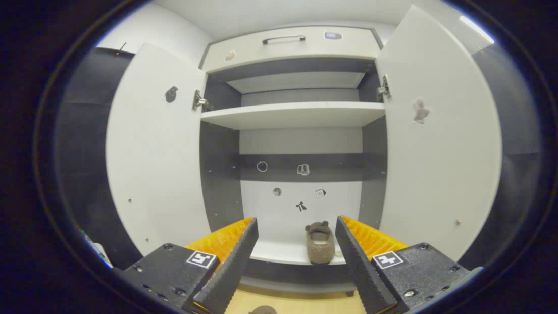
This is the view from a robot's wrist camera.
Depth comparison between the spot at pixel (x=162, y=176) and the handle at (x=283, y=38): which is farther? The handle at (x=283, y=38)
Depth comparison between the spot at pixel (x=202, y=230) and the spot at pixel (x=253, y=186): which is farther? The spot at pixel (x=253, y=186)
Depth comparison between the spot at pixel (x=239, y=119) and the spot at pixel (x=341, y=103): which is farther? The spot at pixel (x=239, y=119)
Depth comparison between the spot at pixel (x=164, y=188) and the spot at pixel (x=364, y=118): which is farther? The spot at pixel (x=364, y=118)
How far would I have to move to get from the handle at (x=283, y=38) to the spot at pixel (x=162, y=176) in a straight line? (Unit: inches) 18.9 inches
how far is the spot at pixel (x=364, y=118) from the spot at pixel (x=164, y=188) in real life
(Unit: inches) 21.5 inches
If I drew a straight line from the spot at pixel (x=253, y=186) to the spot at pixel (x=239, y=119), how long would it be? (Unit: inches) 12.9 inches
